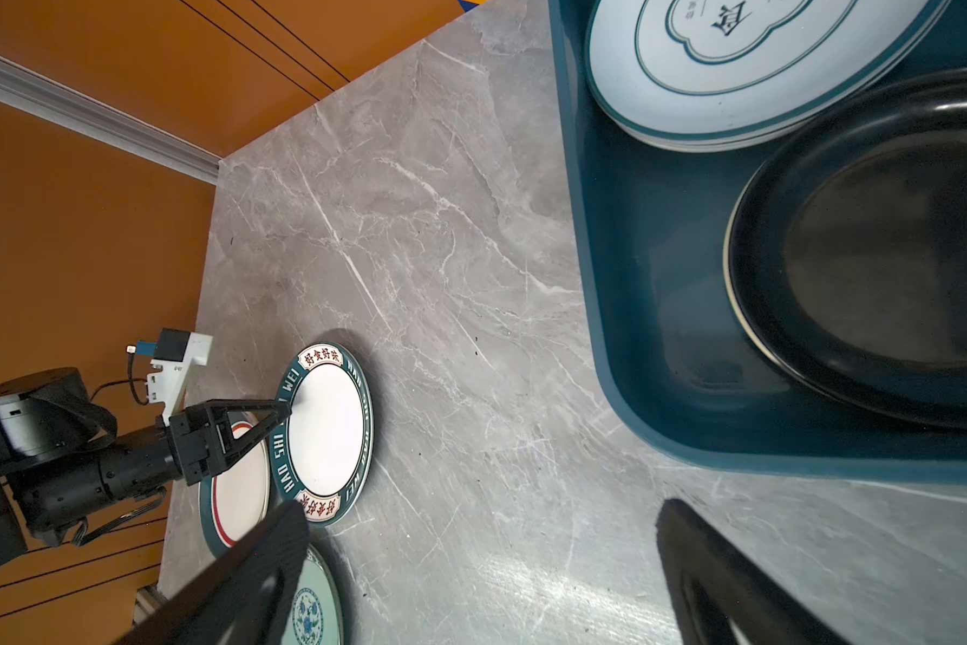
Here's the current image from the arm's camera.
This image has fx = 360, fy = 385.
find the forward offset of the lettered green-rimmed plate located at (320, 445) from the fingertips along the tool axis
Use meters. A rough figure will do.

0.25 metres

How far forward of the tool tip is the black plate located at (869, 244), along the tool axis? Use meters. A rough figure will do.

0.11 metres

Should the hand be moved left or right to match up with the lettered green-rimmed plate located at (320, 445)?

Left

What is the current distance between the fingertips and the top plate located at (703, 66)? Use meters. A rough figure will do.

0.28 metres

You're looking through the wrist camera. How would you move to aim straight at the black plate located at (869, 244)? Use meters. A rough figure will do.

Right: 0.19 metres, up: 0.04 metres

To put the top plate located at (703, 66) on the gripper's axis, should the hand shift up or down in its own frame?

Up

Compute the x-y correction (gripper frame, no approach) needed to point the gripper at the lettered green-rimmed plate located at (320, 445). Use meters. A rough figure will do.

Left: 0.19 metres, down: 0.23 metres

